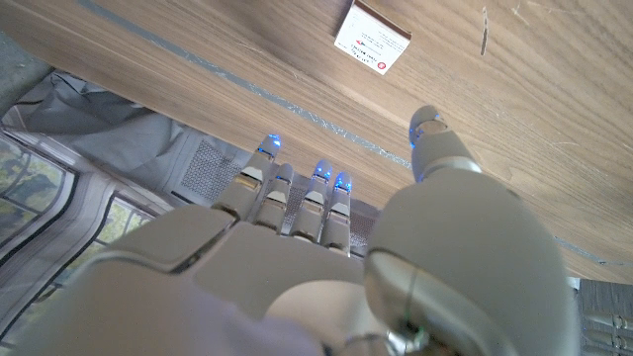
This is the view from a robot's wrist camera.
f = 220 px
Find the depth of the surface at (x=92, y=155).
A. 40.5 centimetres B. 19.7 centimetres
A
Find the depth of the surface at (x=58, y=73).
A. 267.1 centimetres B. 145.9 centimetres C. 43.6 centimetres D. 79.7 centimetres
C
Find the depth of the surface at (x=477, y=100).
A. 21.8 centimetres B. 12.3 centimetres
A
Find the depth of the surface at (x=129, y=55).
A. 15.1 centimetres B. 32.5 centimetres
B
